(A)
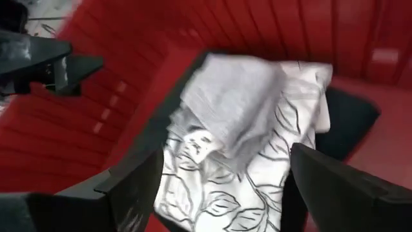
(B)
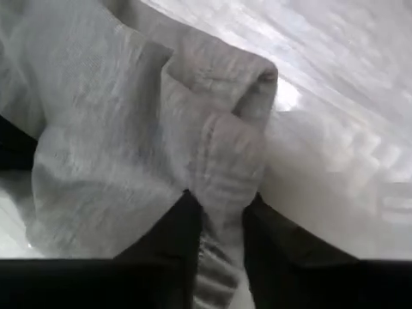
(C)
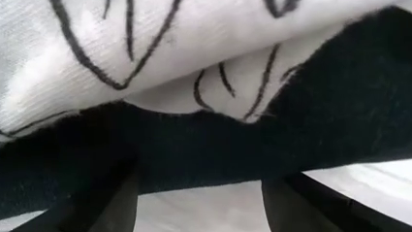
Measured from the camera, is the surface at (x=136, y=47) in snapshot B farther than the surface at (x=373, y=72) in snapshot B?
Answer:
Yes
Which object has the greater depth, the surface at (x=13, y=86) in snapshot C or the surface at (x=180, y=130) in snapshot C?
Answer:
surface at (x=180, y=130) in snapshot C
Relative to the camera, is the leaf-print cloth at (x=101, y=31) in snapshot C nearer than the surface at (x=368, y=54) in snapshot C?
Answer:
Yes
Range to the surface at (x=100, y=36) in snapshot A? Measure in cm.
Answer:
37.1
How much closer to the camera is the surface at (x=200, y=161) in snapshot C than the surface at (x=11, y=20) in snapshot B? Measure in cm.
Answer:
4.0
